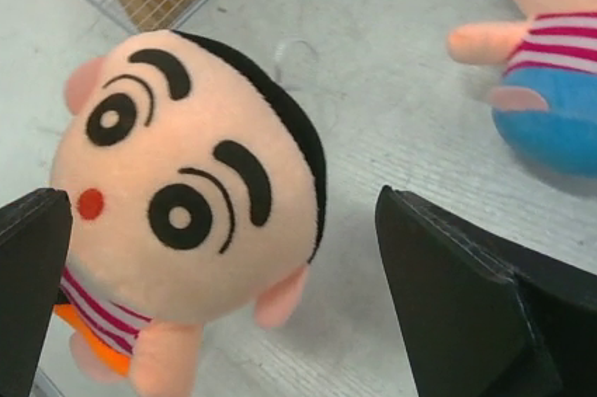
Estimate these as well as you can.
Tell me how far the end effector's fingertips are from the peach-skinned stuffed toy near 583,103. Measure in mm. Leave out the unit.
211
